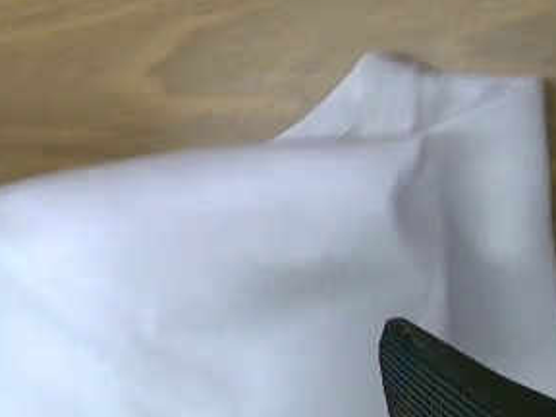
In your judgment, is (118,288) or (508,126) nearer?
(508,126)

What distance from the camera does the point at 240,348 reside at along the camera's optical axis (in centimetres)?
22.5

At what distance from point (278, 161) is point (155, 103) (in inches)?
2.60

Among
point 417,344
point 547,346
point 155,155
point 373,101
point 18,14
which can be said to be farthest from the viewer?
point 18,14

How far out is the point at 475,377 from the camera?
0.364 feet

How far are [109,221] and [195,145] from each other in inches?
1.65

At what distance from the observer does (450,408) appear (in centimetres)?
11.2

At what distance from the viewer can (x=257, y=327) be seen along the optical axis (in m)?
0.223

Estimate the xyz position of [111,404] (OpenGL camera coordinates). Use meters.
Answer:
(-0.056, -0.066, -0.247)

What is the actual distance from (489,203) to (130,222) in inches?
4.14

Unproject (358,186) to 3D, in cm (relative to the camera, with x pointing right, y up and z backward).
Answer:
(2.1, 0.6, -21.1)

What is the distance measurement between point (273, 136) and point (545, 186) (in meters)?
0.083

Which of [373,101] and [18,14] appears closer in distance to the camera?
[373,101]

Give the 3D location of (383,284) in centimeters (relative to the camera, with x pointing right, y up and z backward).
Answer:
(2.8, -2.1, -21.3)

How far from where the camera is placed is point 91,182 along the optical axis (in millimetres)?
244

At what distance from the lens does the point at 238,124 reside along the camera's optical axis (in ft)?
0.819

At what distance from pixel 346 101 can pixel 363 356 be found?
7.4 cm

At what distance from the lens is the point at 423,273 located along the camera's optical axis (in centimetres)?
21.1

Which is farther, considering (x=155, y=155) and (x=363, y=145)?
(x=155, y=155)

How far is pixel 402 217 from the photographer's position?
0.210m

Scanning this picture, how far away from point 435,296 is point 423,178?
0.105ft

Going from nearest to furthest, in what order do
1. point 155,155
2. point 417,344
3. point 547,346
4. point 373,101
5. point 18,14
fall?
1. point 417,344
2. point 547,346
3. point 373,101
4. point 155,155
5. point 18,14

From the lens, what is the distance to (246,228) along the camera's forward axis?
8.74 inches
